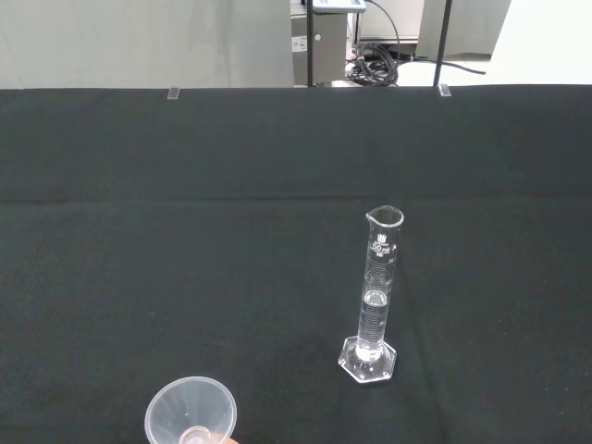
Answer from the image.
Operator: Measure how far the cylinder at 376,302 and pixel 113,320 are from each other.
Robot: I get 30.2 centimeters.
Operator: dist pixel 432,360 to pixel 195,290?
Robot: Straight line: 28.0 centimeters.
Operator: Figure out whether the cylinder at 376,302 or pixel 113,320 is nearer the camera.
Robot: The cylinder at 376,302 is in front.
Operator: Is pixel 432,360 more in the foreground than pixel 201,229?
Robot: yep
Operator: how far away is pixel 201,229 from pixel 33,17
Robot: Roughly 106.3 centimeters.
